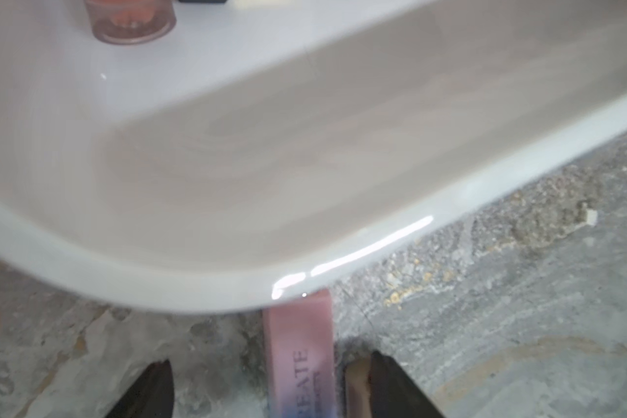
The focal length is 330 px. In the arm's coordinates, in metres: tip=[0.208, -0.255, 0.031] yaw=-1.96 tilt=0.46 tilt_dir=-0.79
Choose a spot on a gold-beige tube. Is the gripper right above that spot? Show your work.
Gold-beige tube: at (356, 398)
Going straight down, the gripper lands at: (270, 368)
Error right in the image ~ 0.031 m
Error up in the image ~ -0.018 m
Image right, in the arm's axes = (cos(yaw), sin(yaw)) = (cos(-1.96), sin(-1.96)) = (-0.379, -0.925)
Image up, in the arm's axes = (-sin(yaw), cos(yaw)) = (0.925, -0.379)
Move = error right * image right + error up * image up = 0.031 * (-0.379, -0.925) + (-0.018) * (0.925, -0.379) = (-0.028, -0.022) m
Goal = tip + move = (0.208, -0.255) + (-0.028, -0.022) = (0.180, -0.277) m
Length of the move = sqrt((-0.028)**2 + (-0.022)**2) = 0.036 m
Lined up (within 0.02 m)? 0.036 >= 0.02, so no
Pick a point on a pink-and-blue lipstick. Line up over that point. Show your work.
Pink-and-blue lipstick: at (299, 373)
Going straight down, the gripper lands at: (270, 368)
Error right in the image ~ 0.009 m
Error up in the image ~ -0.002 m
Image right, in the arm's axes = (cos(yaw), sin(yaw)) = (cos(-1.96), sin(-1.96)) = (-0.379, -0.925)
Image up, in the arm's axes = (-sin(yaw), cos(yaw)) = (0.925, -0.379)
Move = error right * image right + error up * image up = 0.009 * (-0.379, -0.925) + (-0.002) * (0.925, -0.379) = (-0.005, -0.008) m
Goal = tip + move = (0.208, -0.255) + (-0.005, -0.008) = (0.203, -0.263) m
Length of the move = sqrt((-0.005)**2 + (-0.008)**2) = 0.009 m
Lined up before moving (within 0.02 m)? 0.009 < 0.02, so yes
